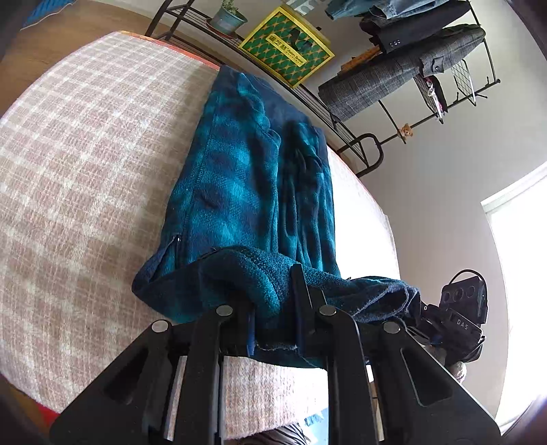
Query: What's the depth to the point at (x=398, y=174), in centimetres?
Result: Somewhere near 142.3 centimetres.
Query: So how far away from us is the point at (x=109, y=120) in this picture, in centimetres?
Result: Maybe 19.1 centimetres.
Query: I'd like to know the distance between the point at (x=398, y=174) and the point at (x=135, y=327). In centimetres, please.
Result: Roughly 174.1 centimetres in a straight line.
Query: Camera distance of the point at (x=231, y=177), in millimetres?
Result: 243 millimetres, roughly.
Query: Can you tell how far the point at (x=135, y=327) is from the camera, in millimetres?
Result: About 143 millimetres.
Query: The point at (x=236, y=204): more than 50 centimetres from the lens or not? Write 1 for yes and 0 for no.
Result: 0
